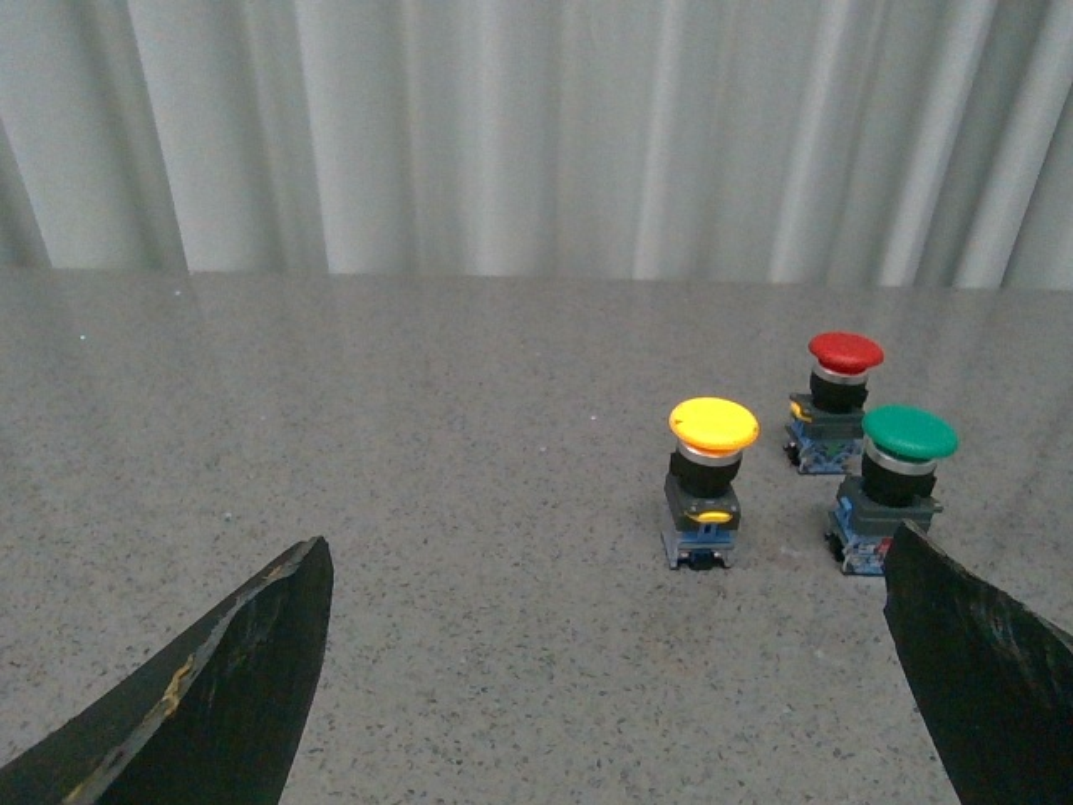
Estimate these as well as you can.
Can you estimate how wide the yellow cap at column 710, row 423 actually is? 38 mm
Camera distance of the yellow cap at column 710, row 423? 290 mm
